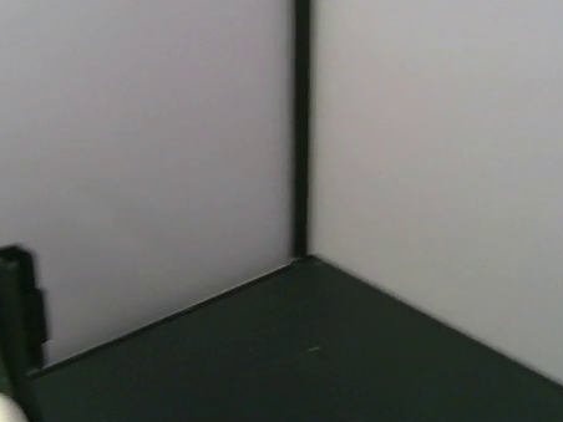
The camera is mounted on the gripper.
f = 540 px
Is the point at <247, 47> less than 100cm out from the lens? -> Yep
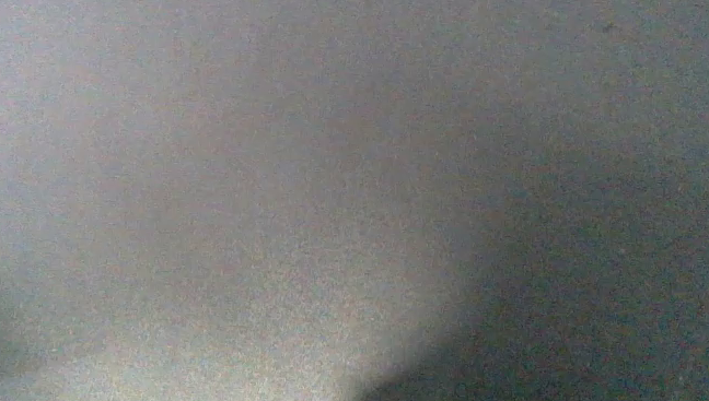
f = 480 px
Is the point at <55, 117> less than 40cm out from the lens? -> Yep
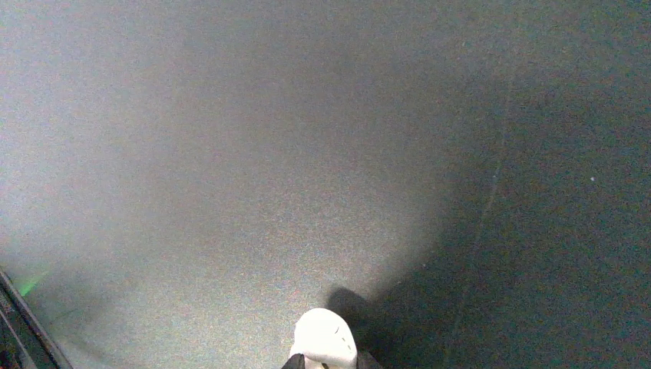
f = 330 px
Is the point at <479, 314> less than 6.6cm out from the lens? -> Nope
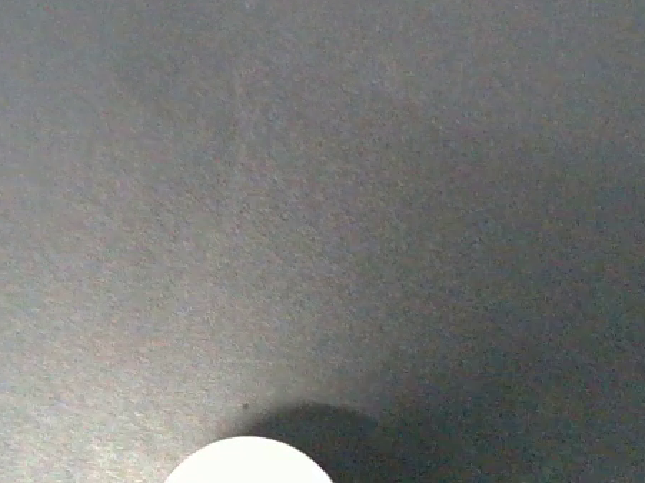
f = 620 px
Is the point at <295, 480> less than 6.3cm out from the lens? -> Nope
